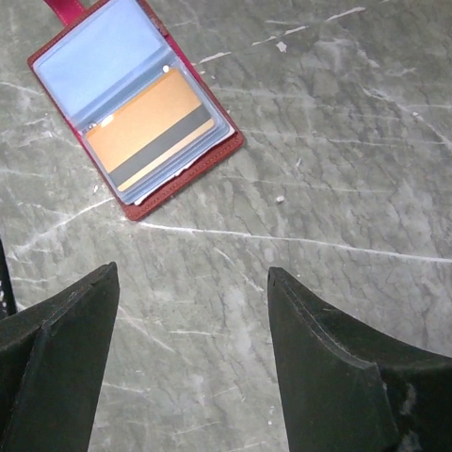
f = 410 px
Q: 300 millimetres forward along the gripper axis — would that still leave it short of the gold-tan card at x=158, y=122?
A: Nope.
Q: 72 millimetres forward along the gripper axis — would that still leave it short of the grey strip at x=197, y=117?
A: Yep.
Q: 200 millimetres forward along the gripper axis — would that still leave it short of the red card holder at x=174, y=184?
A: Nope.
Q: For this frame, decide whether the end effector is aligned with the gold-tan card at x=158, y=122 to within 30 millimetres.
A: Nope.
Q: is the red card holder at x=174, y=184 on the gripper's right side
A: Nope.
